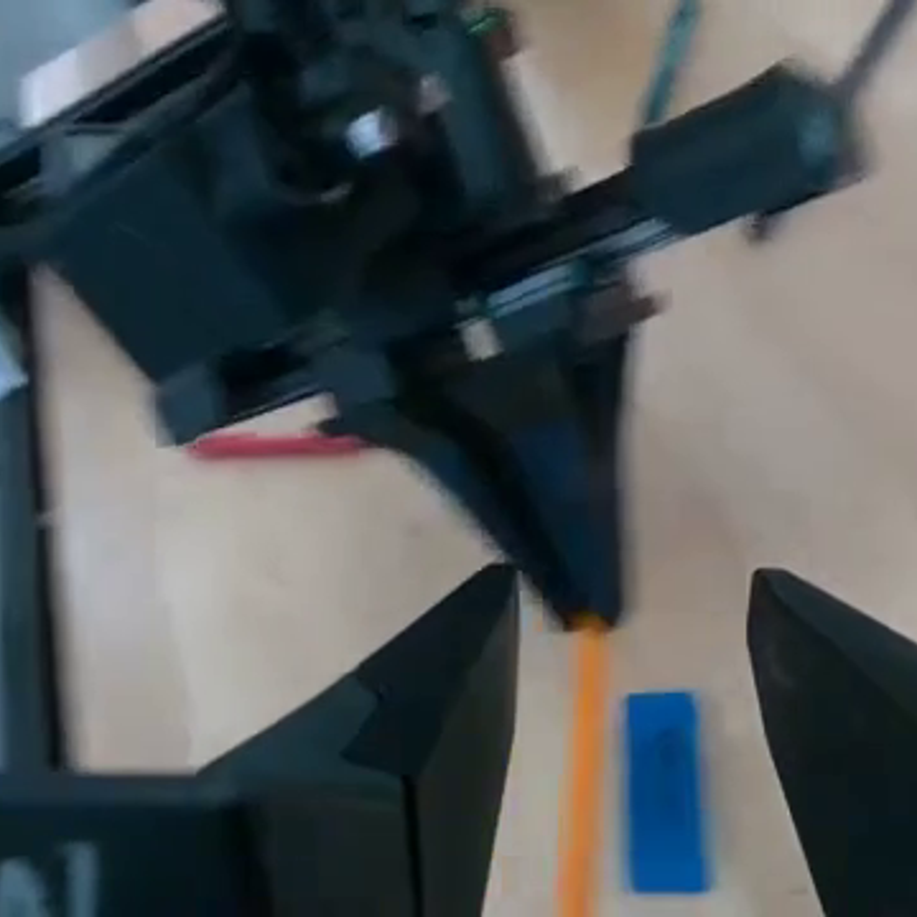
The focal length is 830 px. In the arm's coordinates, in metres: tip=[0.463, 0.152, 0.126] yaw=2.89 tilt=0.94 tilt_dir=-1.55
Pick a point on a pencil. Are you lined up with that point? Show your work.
Pencil: pixel (582, 767)
Going straight down, the gripper lands at: (782, 765)
Error right in the image ≈ -0.055 m
Error up in the image ≈ 0.002 m
Image right, in the arm's axes = (cos(yaw), sin(yaw)) = (cos(2.89), sin(2.89)) = (-0.969, 0.249)
Image up, in the arm's axes = (-sin(yaw), cos(yaw)) = (-0.249, -0.969)
Move = error right · image right + error up · image up = -0.055 · (-0.969, 0.249) + 0.002 · (-0.249, -0.969) = (0.053, -0.016) m
Target = tip + move = (0.463, 0.152) + (0.053, -0.016) = (0.516, 0.136) m
Distance to move = √(0.053² + (-0.016)²) = 0.055 m
Lined up (within 0.02 m)? 0.055 ≥ 0.02, so no
